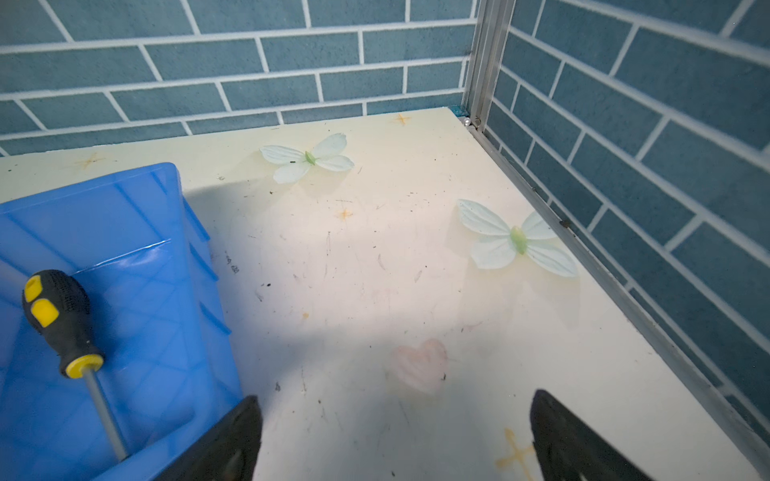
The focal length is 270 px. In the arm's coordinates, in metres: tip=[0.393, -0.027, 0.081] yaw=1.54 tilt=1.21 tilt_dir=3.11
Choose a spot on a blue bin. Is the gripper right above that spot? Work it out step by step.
Blue bin: pixel (116, 229)
Where the gripper would land: (389, 445)
Error right in the image ≈ -0.202 m
Error up in the image ≈ 0.122 m
Image right, in the arm's axes = (cos(yaw), sin(yaw)) = (cos(1.54), sin(1.54)) = (0.031, 1.000)
Image up, in the arm's axes = (-sin(yaw), cos(yaw)) = (-1.000, 0.031)
Move = error right × image right + error up × image up = -0.202 × (0.031, 1.000) + 0.122 × (-1.000, 0.031) = (-0.128, -0.198) m
Target = tip + move = (0.393, -0.027) + (-0.128, -0.198) = (0.265, -0.225) m
Distance to move = √((-0.128)² + (-0.198)²) = 0.236 m
Lined up (within 0.02 m)? 0.236 ≥ 0.02, so no
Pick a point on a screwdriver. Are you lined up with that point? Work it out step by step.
Screwdriver: pixel (70, 321)
Where the gripper would land: (389, 445)
Error right in the image ≈ -0.194 m
Error up in the image ≈ 0.057 m
Image right, in the arm's axes = (cos(yaw), sin(yaw)) = (cos(1.54), sin(1.54)) = (0.031, 1.000)
Image up, in the arm's axes = (-sin(yaw), cos(yaw)) = (-1.000, 0.031)
Move = error right × image right + error up × image up = -0.194 × (0.031, 1.000) + 0.057 × (-1.000, 0.031) = (-0.063, -0.192) m
Target = tip + move = (0.393, -0.027) + (-0.063, -0.192) = (0.330, -0.219) m
Distance to move = √((-0.063)² + (-0.192)²) = 0.202 m
Lined up (within 0.02 m)? 0.202 ≥ 0.02, so no
